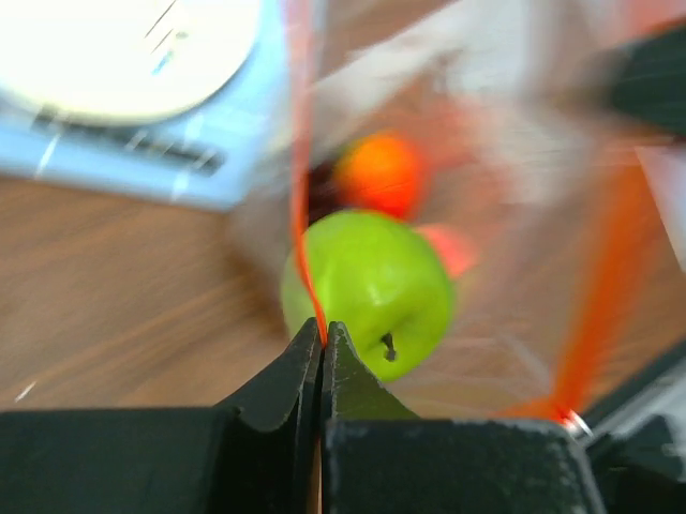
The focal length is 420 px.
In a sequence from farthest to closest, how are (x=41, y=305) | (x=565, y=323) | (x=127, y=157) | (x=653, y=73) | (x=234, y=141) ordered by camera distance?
(x=565, y=323)
(x=234, y=141)
(x=127, y=157)
(x=41, y=305)
(x=653, y=73)

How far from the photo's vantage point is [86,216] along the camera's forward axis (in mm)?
284

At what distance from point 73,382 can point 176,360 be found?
0.064 metres

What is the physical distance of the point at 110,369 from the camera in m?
0.279

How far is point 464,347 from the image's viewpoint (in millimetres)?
369

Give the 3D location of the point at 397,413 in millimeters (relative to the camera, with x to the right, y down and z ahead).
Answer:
(8, 27, 75)

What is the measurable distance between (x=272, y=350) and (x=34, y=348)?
15.3cm

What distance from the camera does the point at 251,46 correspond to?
33.5cm

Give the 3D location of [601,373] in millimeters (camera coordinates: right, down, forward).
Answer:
(263, 118, 432)

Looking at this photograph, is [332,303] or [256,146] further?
[256,146]

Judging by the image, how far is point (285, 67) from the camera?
0.341 m

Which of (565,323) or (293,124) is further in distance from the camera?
(565,323)

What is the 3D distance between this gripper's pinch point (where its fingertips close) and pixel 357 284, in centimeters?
2.8

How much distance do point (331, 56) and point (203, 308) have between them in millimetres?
235

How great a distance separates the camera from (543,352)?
38.9 cm

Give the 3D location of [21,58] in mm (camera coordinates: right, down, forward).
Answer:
(-216, -133, 272)

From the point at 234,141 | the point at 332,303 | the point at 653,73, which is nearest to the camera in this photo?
the point at 653,73

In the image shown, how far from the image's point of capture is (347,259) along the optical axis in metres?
0.175

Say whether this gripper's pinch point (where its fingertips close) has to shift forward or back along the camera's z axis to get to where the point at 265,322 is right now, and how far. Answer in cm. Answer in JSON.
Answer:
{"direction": "forward", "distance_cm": 17.0}

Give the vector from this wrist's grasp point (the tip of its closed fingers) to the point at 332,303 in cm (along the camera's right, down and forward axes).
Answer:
(0.1, -0.7, 1.8)

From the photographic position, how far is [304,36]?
350mm

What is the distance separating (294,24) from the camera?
1.140 feet

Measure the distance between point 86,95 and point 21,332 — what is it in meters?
0.163

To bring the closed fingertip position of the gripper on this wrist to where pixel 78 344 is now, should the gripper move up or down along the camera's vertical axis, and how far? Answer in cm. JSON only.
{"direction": "down", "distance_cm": 3.1}

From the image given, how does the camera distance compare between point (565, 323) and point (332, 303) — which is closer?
point (332, 303)

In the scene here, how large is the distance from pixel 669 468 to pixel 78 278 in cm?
58.5
